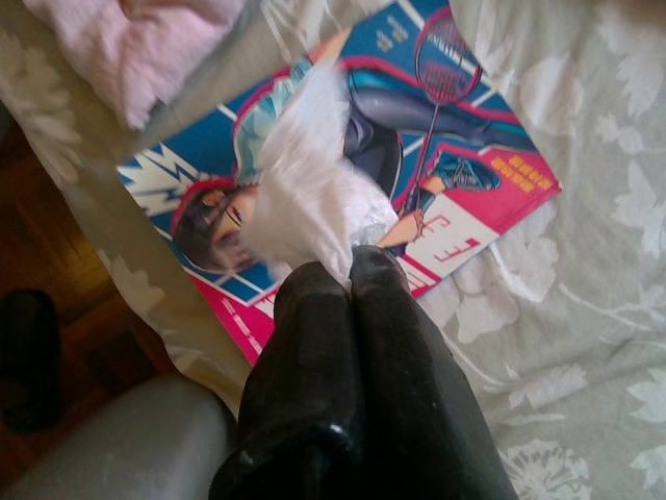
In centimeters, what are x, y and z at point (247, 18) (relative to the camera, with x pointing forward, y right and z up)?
(22.7, -4.6, 12.5)

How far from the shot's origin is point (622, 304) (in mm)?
259

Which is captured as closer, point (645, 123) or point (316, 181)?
point (316, 181)

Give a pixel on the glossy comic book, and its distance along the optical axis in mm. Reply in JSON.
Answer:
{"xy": [436, 136], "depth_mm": 235}

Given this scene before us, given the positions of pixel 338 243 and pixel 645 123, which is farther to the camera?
pixel 645 123

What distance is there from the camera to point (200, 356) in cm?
24.4

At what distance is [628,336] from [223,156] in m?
0.26

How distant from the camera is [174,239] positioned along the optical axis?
0.21m

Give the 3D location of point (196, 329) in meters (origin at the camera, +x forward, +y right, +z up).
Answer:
(0.237, -0.077, -0.047)

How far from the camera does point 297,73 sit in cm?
22.3

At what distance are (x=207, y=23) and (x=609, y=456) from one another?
33.7cm

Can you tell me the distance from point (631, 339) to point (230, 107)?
0.900ft

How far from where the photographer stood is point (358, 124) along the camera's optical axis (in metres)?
0.23

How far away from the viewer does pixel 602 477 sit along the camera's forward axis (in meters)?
0.25

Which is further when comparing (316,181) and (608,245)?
(608,245)

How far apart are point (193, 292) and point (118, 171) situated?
0.07 meters

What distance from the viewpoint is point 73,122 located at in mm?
231

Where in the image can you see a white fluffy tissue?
(301, 194)

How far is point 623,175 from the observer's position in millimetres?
264
